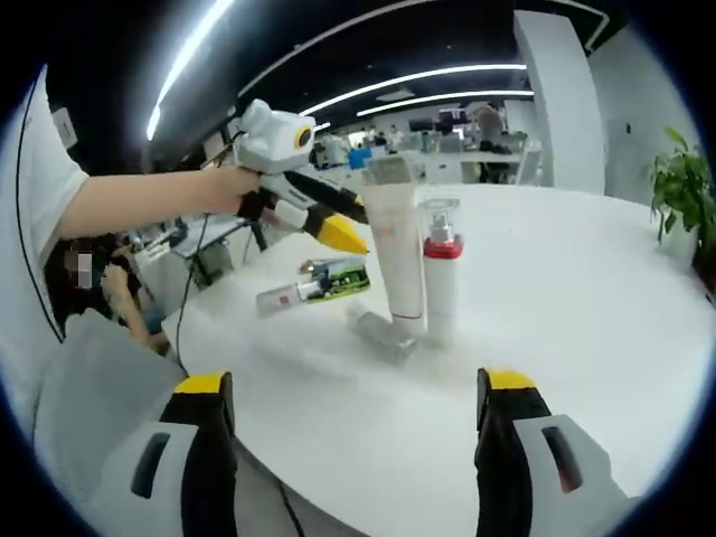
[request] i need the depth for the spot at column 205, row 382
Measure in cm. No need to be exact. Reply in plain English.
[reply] Looking through the camera, the spot at column 205, row 382 is about 8 centimeters away.
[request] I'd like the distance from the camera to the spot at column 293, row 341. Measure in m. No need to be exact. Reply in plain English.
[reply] The distance between the lens and the spot at column 293, row 341 is 0.34 meters.
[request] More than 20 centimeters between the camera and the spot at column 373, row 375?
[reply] yes
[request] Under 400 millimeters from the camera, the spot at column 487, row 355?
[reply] yes
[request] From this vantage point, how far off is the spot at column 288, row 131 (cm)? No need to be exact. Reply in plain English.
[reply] The spot at column 288, row 131 is at a depth of 20 centimeters.
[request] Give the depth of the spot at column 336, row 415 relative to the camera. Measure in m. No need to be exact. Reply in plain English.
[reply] The camera sees the spot at column 336, row 415 at a depth of 0.22 meters.
